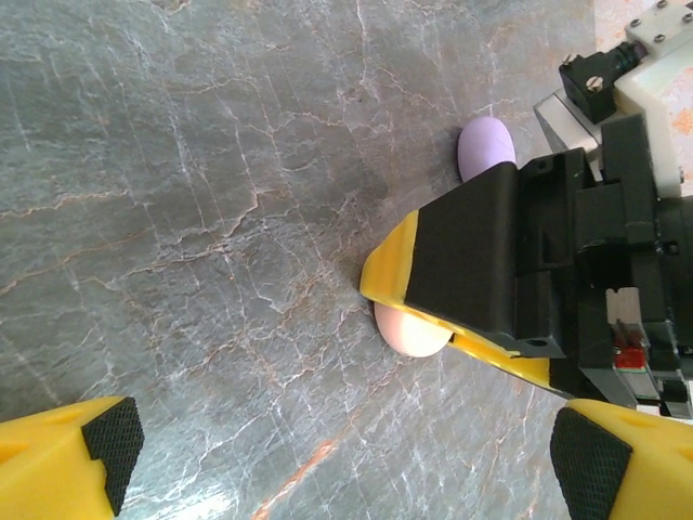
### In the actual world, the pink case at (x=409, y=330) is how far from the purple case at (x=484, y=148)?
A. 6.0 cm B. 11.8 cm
B

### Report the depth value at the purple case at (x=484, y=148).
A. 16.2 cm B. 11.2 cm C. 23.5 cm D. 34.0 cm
C

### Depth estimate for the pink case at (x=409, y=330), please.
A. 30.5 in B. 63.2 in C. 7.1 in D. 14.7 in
C

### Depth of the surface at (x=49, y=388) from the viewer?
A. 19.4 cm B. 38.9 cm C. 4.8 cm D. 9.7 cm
D

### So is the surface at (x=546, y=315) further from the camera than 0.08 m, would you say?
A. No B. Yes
B

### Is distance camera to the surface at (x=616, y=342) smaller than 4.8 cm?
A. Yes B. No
B

